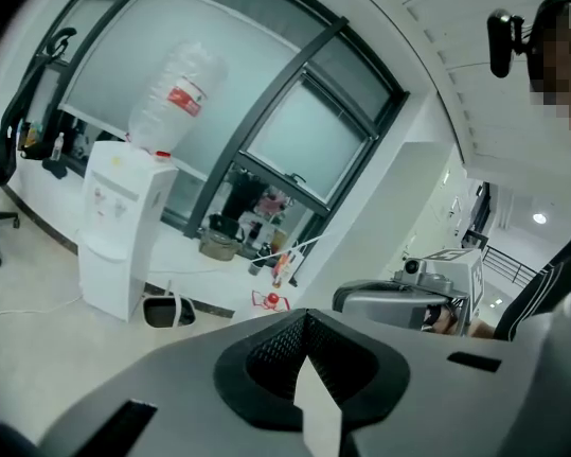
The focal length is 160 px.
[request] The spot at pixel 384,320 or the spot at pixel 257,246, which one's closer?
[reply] the spot at pixel 384,320
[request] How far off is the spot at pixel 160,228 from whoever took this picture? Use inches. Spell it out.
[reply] thirty-eight inches
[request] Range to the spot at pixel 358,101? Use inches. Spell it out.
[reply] forty-four inches
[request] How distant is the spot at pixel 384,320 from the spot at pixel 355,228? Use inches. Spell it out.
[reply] forty inches
